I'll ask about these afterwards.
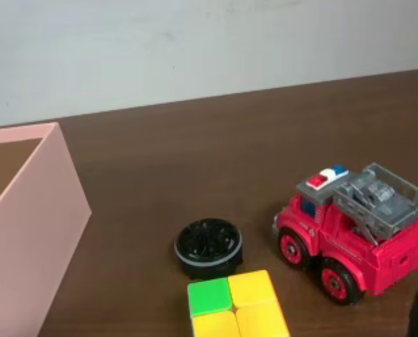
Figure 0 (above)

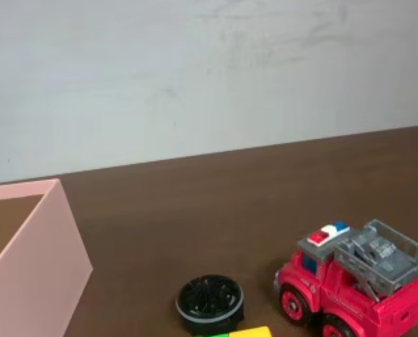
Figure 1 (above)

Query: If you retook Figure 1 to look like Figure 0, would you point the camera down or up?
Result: down
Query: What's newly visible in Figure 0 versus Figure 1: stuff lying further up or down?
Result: down
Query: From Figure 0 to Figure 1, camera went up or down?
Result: up
